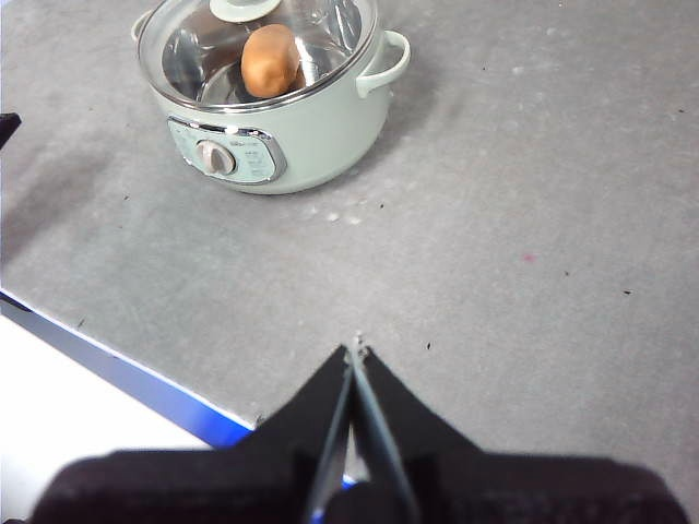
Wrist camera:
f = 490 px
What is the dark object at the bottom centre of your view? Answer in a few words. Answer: Your black gripper
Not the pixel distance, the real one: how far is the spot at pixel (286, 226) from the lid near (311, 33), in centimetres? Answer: 22.5 cm
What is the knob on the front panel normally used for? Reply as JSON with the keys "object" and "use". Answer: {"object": "knob", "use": "adjusting the heat setting or switching the appliance on and off"}
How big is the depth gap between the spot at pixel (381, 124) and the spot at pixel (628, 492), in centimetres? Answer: 48.6 cm
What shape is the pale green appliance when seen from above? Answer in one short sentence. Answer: It is round.
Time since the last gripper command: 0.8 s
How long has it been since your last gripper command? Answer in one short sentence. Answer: It has been 0.8 s since my last gripper command.
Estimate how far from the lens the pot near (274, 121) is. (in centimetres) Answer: 44.1 cm
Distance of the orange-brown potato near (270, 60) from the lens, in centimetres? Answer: 51.5 cm
